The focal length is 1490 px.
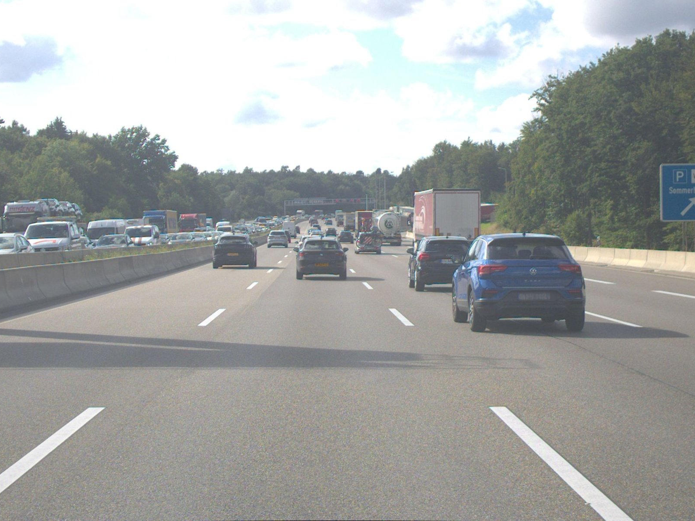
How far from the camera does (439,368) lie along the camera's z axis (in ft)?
56.1

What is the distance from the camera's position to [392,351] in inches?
764

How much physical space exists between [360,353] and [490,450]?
8.55m

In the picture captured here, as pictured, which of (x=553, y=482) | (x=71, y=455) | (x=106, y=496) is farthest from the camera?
(x=71, y=455)

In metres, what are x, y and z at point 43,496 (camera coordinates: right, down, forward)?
(-1.79, 1.38, 8.73)

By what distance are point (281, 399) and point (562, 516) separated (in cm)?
600

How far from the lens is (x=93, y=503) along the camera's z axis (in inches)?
336

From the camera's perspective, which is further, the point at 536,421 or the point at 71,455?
the point at 536,421

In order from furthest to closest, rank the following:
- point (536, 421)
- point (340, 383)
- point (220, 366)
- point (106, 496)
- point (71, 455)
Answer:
point (220, 366)
point (340, 383)
point (536, 421)
point (71, 455)
point (106, 496)

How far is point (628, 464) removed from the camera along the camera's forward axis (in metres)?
10.1

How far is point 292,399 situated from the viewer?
13.9 m

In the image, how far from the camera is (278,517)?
26.5 feet

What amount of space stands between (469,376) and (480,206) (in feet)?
206

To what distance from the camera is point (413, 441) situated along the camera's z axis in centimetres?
1105

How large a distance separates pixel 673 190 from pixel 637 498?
5780cm

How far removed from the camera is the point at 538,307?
21575mm

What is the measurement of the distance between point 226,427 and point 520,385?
4437 millimetres

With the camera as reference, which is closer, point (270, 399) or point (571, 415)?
point (571, 415)

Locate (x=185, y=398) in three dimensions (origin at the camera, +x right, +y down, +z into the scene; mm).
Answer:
(-1522, 1290, 13931)

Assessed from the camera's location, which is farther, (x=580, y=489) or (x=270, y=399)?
(x=270, y=399)

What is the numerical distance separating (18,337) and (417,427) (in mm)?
11679

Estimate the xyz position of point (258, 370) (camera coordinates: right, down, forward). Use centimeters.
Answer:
(-101, 124, 1685)

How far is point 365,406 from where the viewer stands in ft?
43.8
